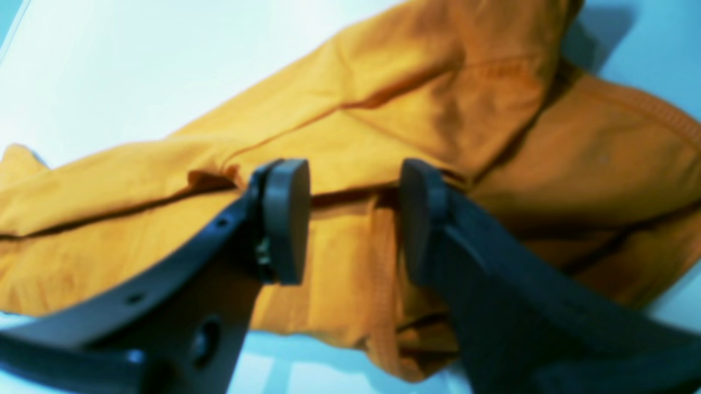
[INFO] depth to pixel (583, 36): 15.6 centimetres.
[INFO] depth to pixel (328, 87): 18.0 centimetres.
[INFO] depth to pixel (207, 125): 22.2 centimetres.
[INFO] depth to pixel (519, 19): 14.1 centimetres.
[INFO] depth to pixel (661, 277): 12.1 centimetres.
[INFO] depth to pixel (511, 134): 14.5 centimetres.
